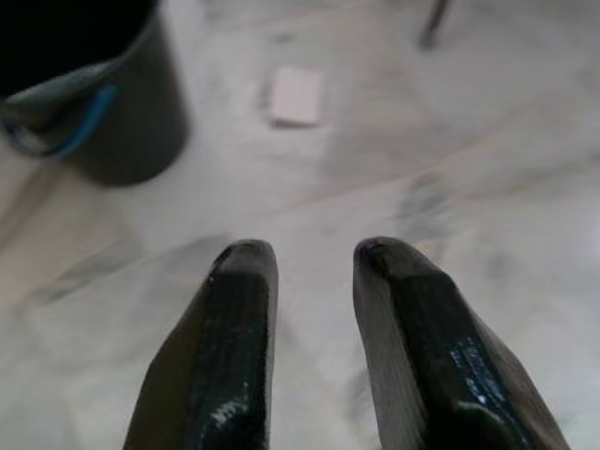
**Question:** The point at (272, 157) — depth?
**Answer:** About 32.0 in.

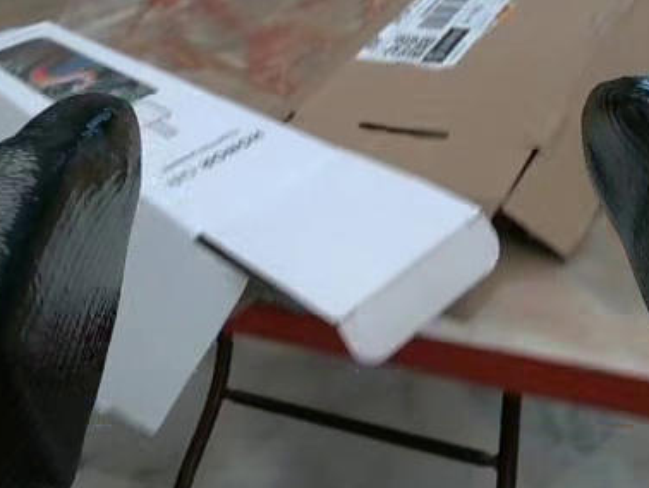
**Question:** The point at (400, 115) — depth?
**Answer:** About 10.4 in.

